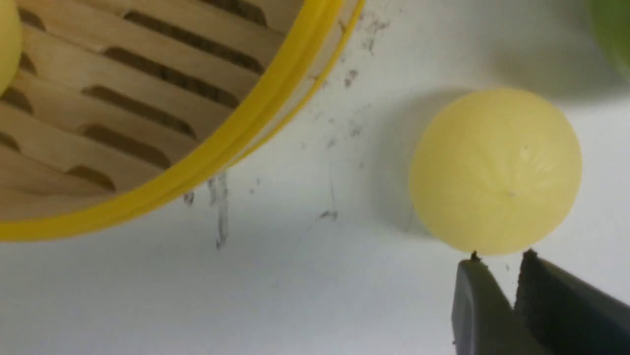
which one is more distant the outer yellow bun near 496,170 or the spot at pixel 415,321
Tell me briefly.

The more distant is the spot at pixel 415,321.

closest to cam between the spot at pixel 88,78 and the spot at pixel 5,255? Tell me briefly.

The spot at pixel 88,78.

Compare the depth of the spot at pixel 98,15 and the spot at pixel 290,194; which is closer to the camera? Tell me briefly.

It's the spot at pixel 98,15.

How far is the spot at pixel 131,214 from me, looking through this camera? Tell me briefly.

I'd say 0.130 m.

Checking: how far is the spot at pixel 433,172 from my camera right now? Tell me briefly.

Roughly 0.148 m.

